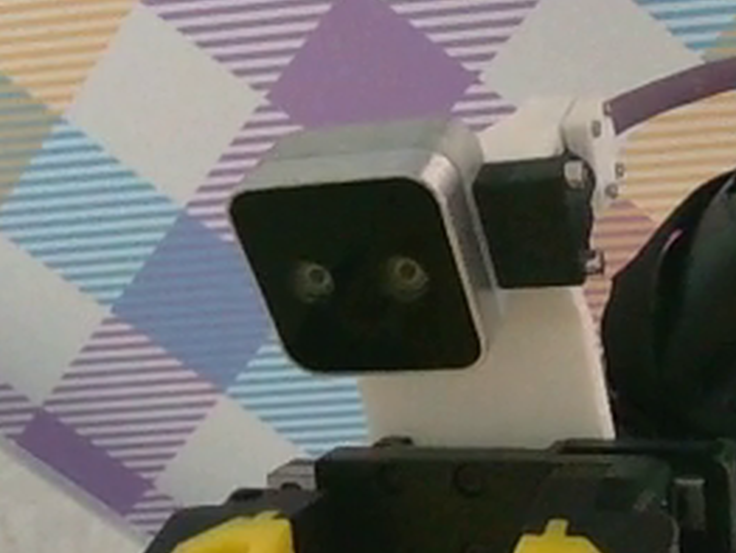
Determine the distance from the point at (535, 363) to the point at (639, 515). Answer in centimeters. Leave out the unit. 4.2
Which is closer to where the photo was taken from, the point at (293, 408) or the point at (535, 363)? point at (535, 363)
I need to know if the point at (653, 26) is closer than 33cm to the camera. nope
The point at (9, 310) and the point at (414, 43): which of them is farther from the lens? point at (9, 310)
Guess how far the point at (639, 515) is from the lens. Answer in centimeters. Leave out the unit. 17.3
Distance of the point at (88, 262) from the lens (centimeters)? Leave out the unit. 71.1
